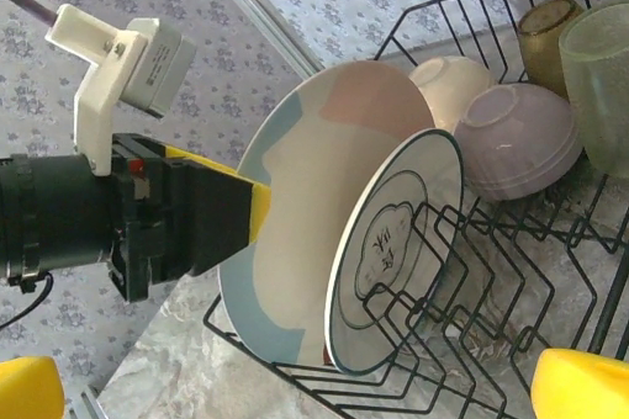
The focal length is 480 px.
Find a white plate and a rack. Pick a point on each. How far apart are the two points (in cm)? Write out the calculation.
White plate: pixel (394, 249), depth: about 39.3 cm
Rack: pixel (539, 270), depth: about 36.5 cm
Gap in the image plane: about 10.6 cm
Depth gap = 39.3 - 36.5 = 2.8 cm
Distance = sqrt(gap in the image plane^2 + depth gap^2) = sqrt(10.6^2 + 2.8^2) = 11.0 cm
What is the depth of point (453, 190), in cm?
42.2
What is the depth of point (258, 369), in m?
0.55
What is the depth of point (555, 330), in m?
0.36
